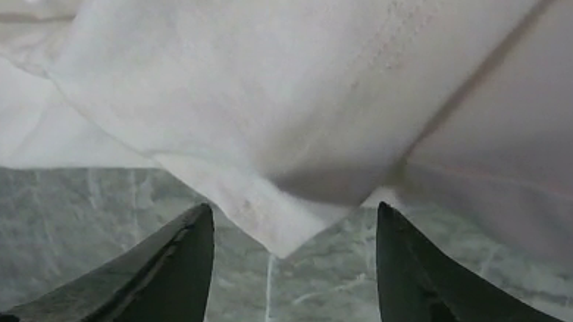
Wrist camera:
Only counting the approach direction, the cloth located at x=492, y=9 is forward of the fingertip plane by 2.5 cm.
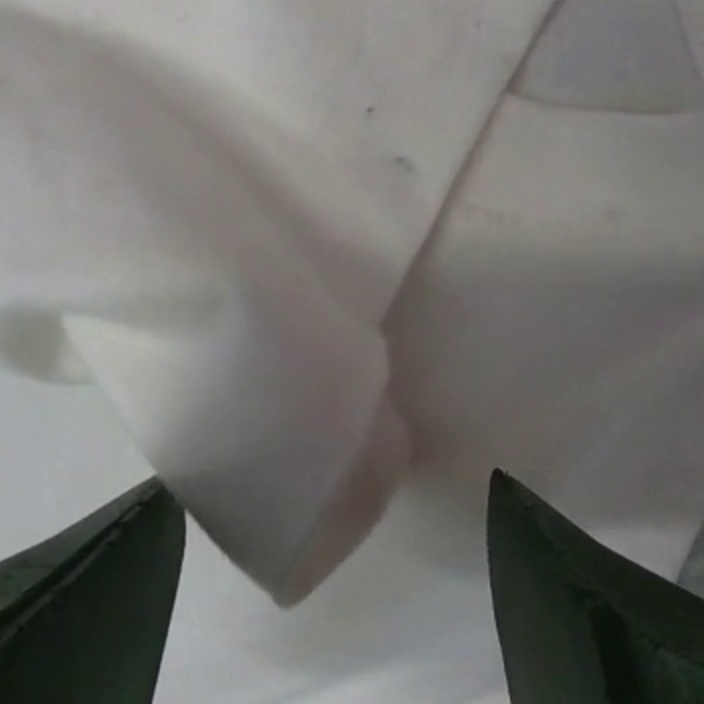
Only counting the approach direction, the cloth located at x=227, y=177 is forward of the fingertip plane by 3.5 cm.
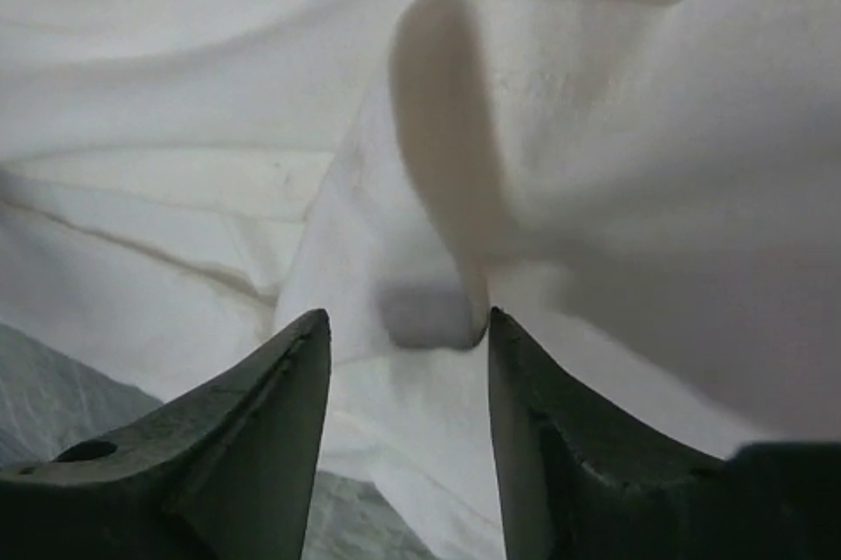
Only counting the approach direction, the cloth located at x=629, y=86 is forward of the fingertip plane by 2.9 cm.
